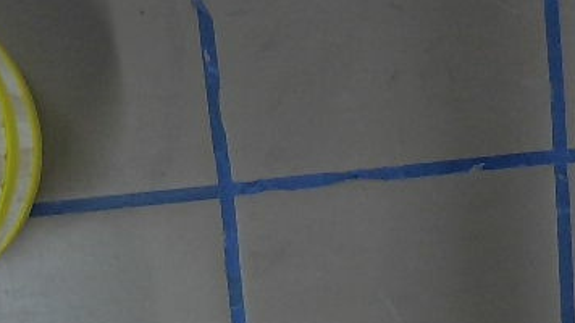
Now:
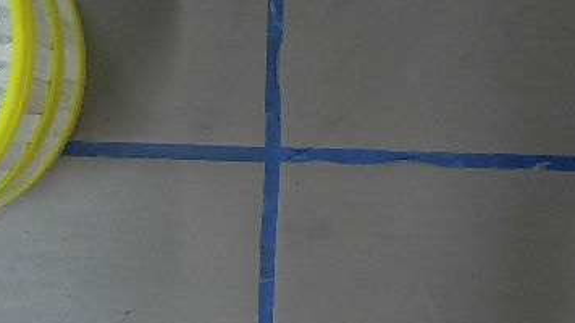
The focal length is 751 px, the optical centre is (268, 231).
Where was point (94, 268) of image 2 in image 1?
[74, 318]
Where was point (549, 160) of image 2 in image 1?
[484, 161]
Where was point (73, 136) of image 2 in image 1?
[38, 198]
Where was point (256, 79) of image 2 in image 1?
[200, 123]
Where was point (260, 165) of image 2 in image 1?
[216, 202]
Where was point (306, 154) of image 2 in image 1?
[256, 185]
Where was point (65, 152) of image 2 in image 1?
[32, 214]
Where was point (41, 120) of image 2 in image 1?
[2, 191]
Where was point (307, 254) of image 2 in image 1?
[271, 278]
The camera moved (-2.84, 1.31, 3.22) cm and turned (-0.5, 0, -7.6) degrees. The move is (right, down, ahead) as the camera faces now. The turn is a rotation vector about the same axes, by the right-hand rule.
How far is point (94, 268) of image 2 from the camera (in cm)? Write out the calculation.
Same point in image 1: (74, 318)
Lens distortion: small
Without the rotation = (74, 318) rotated by (0.5, 0, 7.6) degrees = (65, 285)
Parallax in x = 65 − 94 = -29 px
Pixels from centre = 65 − 268 = -203 px
Depth = (focal length × move right − pixels from centre × move ahead) ÷ parallax = (751 × (-2.84) − (-203) × 3.22) ÷ (-29) = (-2132.84 − (-653.66)) ÷ (-29) = -1479.18 ÷ (-29) = 51.0 cm
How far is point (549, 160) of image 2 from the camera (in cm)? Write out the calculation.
Same point in image 1: (484, 161)
Lens distortion: small
Without the rotation = (484, 161) rotated by (0.5, 0, 7.6) degrees = (492, 184)
Parallax in x = 492 − 549 = -57 px
Pixels from centre = 492 − 268 = 224 px
Depth = (focal length × move right − pixels from centre × move ahead) ÷ parallax = (751 × (-2.84) − 224 × 3.22) ÷ (-57) = (-2132.84 − 721.28) ÷ (-57) = -2854.12 ÷ (-57) = 50.1 cm
